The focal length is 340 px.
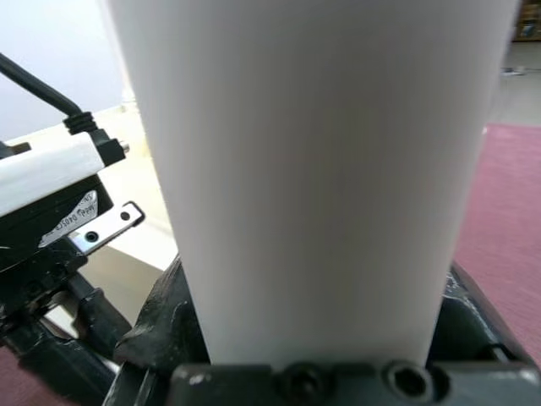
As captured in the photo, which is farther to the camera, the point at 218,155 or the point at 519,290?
the point at 519,290

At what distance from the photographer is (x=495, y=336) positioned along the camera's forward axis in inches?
2.28

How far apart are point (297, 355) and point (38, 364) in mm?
119

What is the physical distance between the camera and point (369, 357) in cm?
6.9

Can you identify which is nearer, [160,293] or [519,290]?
[160,293]

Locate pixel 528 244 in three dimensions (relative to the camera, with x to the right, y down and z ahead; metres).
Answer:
(0.220, 0.038, 0.288)

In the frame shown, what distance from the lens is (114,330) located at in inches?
5.84

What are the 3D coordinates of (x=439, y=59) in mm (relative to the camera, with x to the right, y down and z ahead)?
(24, -20, 48)

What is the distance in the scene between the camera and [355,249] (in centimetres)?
5.7

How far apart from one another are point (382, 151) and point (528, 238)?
32.1 cm

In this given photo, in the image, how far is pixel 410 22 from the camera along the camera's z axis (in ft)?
0.150

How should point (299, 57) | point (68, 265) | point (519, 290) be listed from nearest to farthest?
1. point (299, 57)
2. point (68, 265)
3. point (519, 290)

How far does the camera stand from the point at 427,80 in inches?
1.95

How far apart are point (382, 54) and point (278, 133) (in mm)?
18

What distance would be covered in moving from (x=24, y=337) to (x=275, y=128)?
13.9 cm

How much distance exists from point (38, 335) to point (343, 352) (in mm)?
126

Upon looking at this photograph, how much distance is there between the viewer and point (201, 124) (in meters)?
0.050

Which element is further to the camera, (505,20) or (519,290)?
(519,290)

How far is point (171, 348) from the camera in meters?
0.063

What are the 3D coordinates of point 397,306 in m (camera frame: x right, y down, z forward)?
(0.025, 0.021, 0.065)

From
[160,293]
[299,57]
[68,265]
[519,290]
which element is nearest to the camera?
[299,57]

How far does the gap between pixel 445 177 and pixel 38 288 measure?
144 millimetres

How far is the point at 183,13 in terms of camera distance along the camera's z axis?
4.7 centimetres
